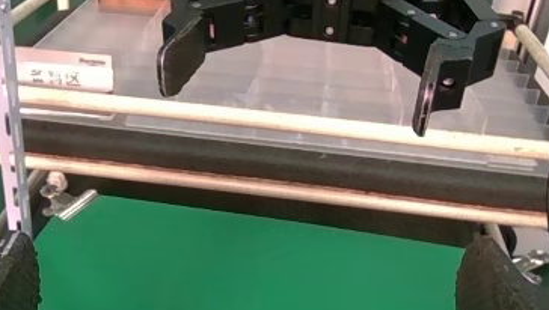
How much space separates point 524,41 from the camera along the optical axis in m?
1.374

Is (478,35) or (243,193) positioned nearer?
(478,35)

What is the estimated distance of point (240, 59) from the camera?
1.291 metres

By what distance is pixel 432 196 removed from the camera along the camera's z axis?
1.029m

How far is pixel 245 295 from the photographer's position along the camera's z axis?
27.28 inches

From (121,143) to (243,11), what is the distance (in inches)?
30.04

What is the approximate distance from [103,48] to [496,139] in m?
0.713

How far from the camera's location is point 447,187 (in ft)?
3.342

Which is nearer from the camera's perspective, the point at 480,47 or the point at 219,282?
the point at 480,47

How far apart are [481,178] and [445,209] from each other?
7.2 cm

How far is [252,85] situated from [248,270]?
0.523 meters

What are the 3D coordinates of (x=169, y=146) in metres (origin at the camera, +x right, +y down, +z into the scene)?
(-0.166, -0.012, 1.028)

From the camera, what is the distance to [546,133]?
1081 millimetres

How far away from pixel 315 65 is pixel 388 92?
0.165 m

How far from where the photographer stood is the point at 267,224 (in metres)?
0.814

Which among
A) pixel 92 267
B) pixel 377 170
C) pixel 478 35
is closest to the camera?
pixel 478 35

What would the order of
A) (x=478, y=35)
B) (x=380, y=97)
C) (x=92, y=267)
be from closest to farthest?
1. (x=478, y=35)
2. (x=92, y=267)
3. (x=380, y=97)

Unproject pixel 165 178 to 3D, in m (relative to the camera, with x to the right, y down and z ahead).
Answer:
(-0.175, 0.038, 1.030)

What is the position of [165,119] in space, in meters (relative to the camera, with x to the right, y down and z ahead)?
(-0.180, -0.057, 1.071)

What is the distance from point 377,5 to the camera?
0.989ft

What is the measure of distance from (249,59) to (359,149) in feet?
1.141

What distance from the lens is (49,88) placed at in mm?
1033
